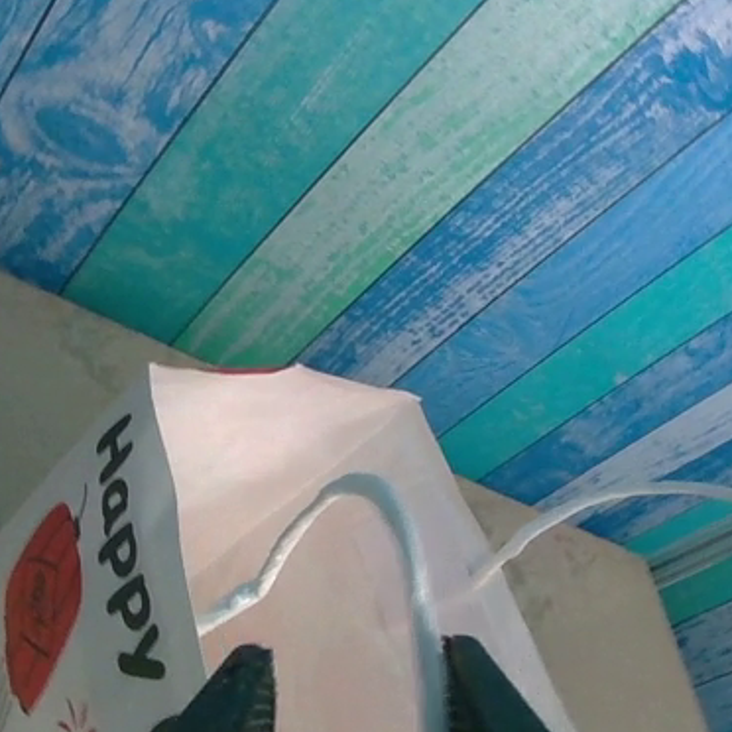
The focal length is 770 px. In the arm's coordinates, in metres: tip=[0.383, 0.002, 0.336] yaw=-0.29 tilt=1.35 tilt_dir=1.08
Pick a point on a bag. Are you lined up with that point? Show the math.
Bag: pixel (22, 701)
Spot straight below the gripper: left of the image
Error right in the image ≈ 0.008 m
Error up in the image ≈ 0.054 m
Image right, in the arm's axes = (cos(yaw), sin(yaw)) = (cos(-0.29), sin(-0.29)) = (0.958, -0.286)
Image up, in the arm's axes = (-sin(yaw), cos(yaw)) = (0.286, 0.958)
Move = error right × image right + error up × image up = 0.008 × (0.958, -0.286) + 0.054 × (0.286, 0.958) = (0.023, 0.049) m
Target = tip + move = (0.383, 0.002) + (0.023, 0.049) = (0.406, 0.051) m
Length of the move = √(0.023² + 0.049²) = 0.054 m
Lined up (within 0.02 m)? 0.054 ≥ 0.02, so no
